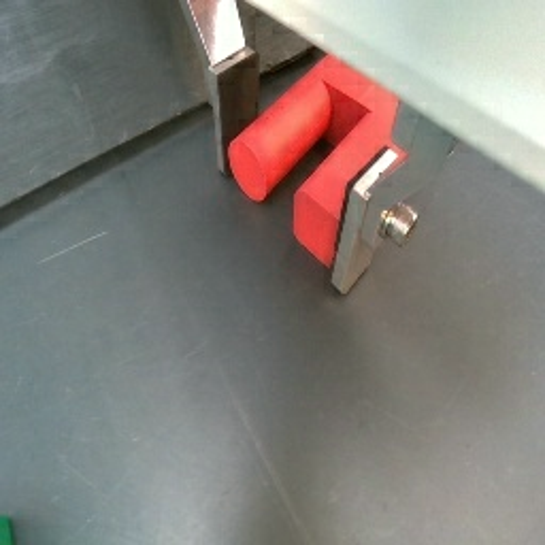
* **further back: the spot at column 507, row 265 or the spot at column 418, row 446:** The spot at column 507, row 265
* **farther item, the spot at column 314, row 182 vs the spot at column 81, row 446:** The spot at column 314, row 182
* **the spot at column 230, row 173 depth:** 16.4 cm
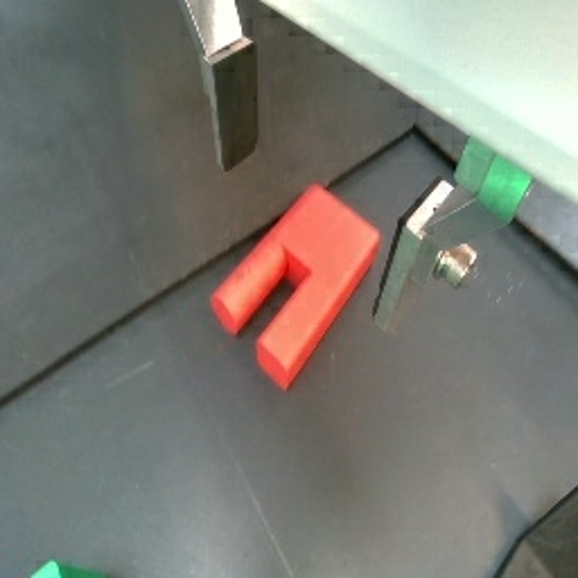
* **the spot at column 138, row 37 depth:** 20.9 cm
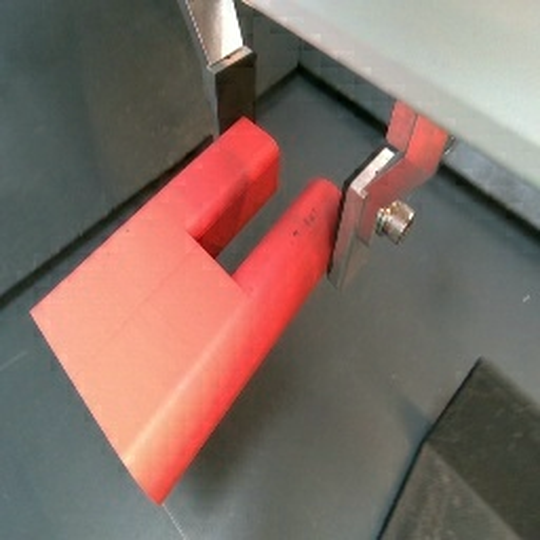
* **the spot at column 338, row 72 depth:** 28.3 cm
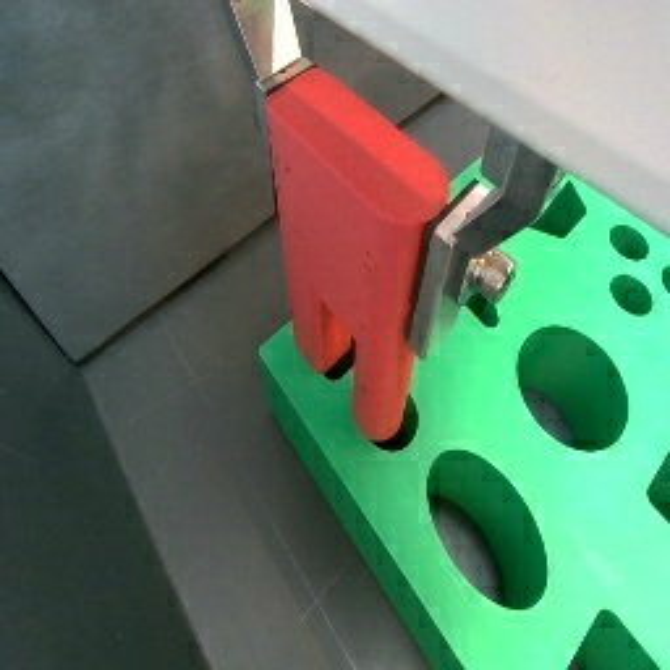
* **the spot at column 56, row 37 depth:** 23.7 cm
